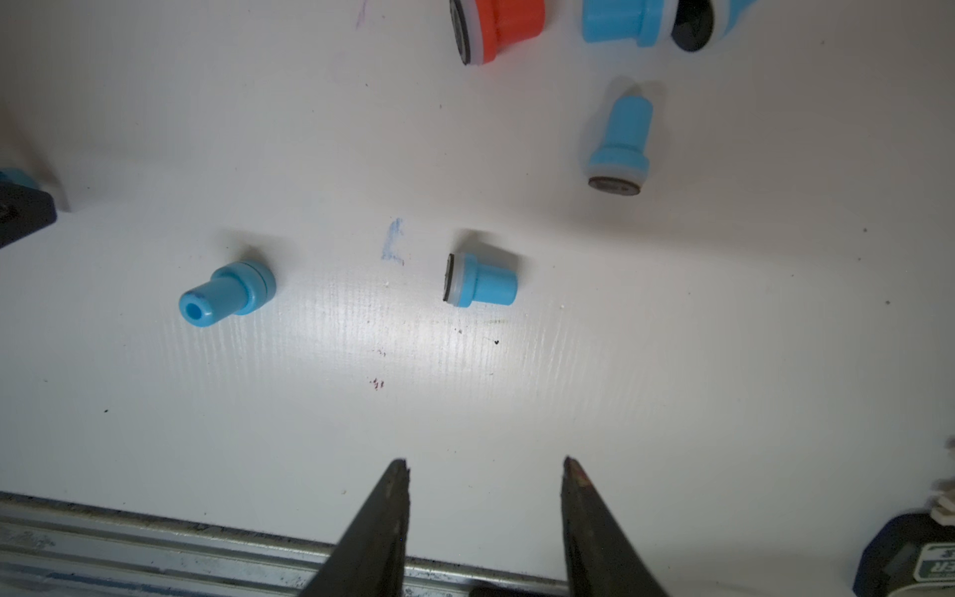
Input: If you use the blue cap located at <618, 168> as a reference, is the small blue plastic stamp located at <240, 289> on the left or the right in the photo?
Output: Left.
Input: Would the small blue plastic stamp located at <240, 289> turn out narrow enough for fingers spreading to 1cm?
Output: Nope.
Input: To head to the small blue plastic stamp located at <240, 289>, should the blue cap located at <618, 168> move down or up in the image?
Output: Down.
